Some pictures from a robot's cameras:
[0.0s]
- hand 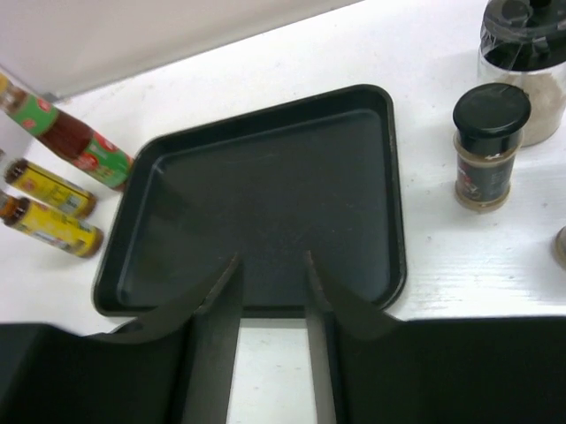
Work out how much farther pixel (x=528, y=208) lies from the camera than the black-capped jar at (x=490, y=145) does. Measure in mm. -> 60 millimeters
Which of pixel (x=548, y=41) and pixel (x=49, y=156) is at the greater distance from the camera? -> pixel (x=49, y=156)
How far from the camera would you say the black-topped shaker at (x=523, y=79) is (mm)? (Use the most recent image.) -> 231 millimeters
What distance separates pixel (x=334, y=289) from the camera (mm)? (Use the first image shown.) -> 99 millimeters
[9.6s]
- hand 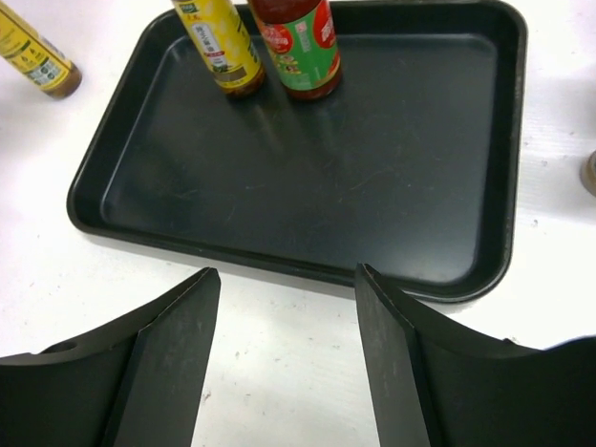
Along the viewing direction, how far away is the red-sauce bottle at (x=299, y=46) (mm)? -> 265 millimeters
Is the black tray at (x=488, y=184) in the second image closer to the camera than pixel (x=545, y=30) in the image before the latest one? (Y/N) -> N
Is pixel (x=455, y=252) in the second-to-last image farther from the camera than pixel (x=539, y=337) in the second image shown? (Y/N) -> Y
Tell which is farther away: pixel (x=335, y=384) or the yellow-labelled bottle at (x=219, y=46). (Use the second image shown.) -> the yellow-labelled bottle at (x=219, y=46)
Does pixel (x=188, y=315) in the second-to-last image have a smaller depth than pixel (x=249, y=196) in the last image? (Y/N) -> Y
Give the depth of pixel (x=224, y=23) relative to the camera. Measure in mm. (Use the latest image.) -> 273 millimeters
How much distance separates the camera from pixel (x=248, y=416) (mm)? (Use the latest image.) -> 244 millimeters
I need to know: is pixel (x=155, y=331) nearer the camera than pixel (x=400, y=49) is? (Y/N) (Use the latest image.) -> Y
